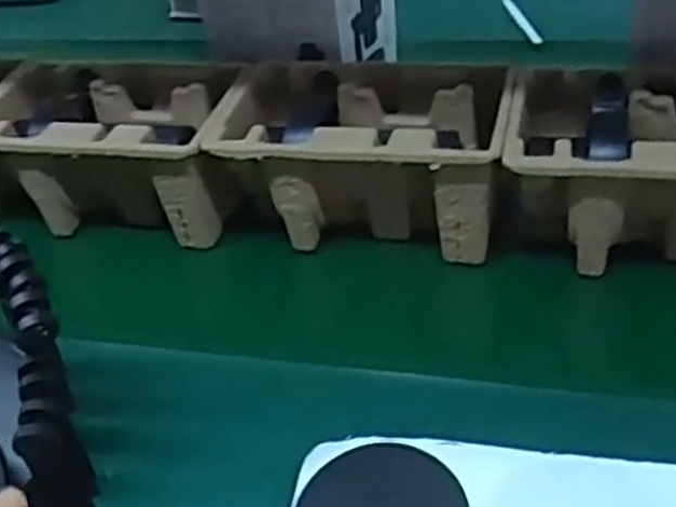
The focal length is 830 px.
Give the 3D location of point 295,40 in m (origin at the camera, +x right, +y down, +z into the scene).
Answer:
(-0.040, -0.205, 0.798)

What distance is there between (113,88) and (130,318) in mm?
209

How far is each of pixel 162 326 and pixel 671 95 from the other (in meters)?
0.47

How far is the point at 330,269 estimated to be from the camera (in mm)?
700

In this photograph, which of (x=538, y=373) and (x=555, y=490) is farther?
(x=538, y=373)

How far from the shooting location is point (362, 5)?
815 millimetres

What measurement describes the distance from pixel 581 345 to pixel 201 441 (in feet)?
1.02

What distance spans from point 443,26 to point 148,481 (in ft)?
2.33

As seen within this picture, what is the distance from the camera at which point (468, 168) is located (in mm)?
590

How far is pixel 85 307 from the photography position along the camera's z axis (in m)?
0.78

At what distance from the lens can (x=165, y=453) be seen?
21.18 inches

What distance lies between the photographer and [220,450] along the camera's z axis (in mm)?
540

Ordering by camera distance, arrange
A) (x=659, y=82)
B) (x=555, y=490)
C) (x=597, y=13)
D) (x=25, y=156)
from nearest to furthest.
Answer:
(x=555, y=490), (x=659, y=82), (x=25, y=156), (x=597, y=13)

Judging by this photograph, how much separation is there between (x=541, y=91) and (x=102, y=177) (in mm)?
382

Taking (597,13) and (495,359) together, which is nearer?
(495,359)

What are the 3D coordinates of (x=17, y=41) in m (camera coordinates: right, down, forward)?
(-0.428, -0.283, 1.104)

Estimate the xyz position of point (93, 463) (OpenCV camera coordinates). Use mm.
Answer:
(-156, 133, 526)

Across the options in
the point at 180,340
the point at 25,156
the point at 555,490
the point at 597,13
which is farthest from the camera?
the point at 597,13

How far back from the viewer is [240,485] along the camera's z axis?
528mm

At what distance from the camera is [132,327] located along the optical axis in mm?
768

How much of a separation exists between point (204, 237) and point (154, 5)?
51.9 centimetres

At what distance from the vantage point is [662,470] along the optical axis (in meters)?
0.45

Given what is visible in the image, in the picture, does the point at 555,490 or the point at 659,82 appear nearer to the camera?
the point at 555,490
